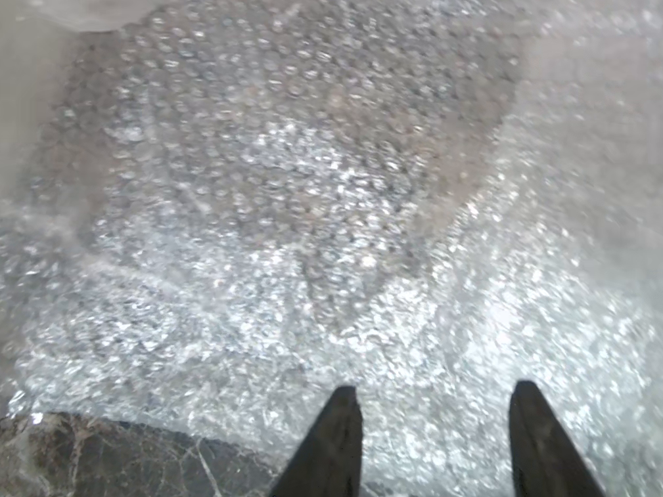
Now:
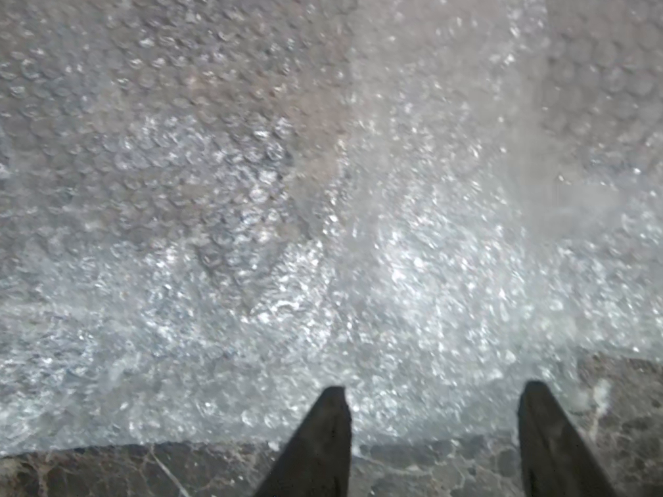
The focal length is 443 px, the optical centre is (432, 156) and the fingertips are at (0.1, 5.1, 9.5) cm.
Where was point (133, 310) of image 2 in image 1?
[221, 299]
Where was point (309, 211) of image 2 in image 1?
[422, 251]
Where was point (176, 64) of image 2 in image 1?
[326, 80]
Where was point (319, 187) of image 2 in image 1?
[438, 230]
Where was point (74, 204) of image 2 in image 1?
[195, 183]
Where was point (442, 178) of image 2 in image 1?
[574, 258]
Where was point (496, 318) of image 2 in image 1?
[601, 409]
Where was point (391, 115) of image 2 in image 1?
[536, 184]
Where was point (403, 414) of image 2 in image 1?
[474, 478]
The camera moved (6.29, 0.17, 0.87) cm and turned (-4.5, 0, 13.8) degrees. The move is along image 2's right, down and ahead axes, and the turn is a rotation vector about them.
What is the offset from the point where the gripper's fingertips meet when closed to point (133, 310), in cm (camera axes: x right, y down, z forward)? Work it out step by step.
Match in image 1: (221, 299)
Lens distortion: small
With the camera's turn undone = (221, 299) rotated by (4.5, 0, -13.8) degrees = (262, 306)
Parallax in x = 262 − 133 = 129 px
Pixels from centre = 262 − 432 = -170 px
Depth = (focal length × move right − pixels from centre × move ahead) / parallax = (443 × 6.29 − (-170) × 0.87) / 129 = (2786.47 − (-147.9)) / 129 = 2934.37 / 129 = 22.7 cm
Right of the camera ≈ -15.4 cm
Down from the camera ≈ 7.4 cm
Offset = (right, down, depth) − fingertips = (-15.4, 7.4, 22.7) − (0.1, 5.1, 9.5) = (-15.5, 2.3, 13.2) cm
Between the fingers? no
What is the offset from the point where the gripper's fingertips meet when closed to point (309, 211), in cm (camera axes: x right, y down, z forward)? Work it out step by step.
Match in image 1: (422, 251)
Lens distortion: small
With the camera's turn undone = (422, 251) rotated by (4.5, 0, -13.8) degrees = (441, 215)
Parallax in x = 441 − 309 = 132 px
Pixels from centre = 441 − 432 = 9 px
Depth = (focal length × move right − pixels from centre × move ahead) / parallax = (443 × 6.29 − 9 × 0.87) / 132 = (2786.47 − 7.83) / 132 = 2778.64 / 132 = 21.1 cm
Right of the camera = (x − centre x) × depth / focal length = (309 − 432) × 21.1 / 443 = -5.9 cm
Down from the camera = (y − centre y) × depth / focal length = (211 − 156) × 21.1 / 443 = 2.6 cm
Offset = (right, down, depth) − fingertips = (-5.9, 2.6, 21.1) − (0.1, 5.1, 9.5) = (-6.0, -2.5, 11.6) cm
Between the fingers? no
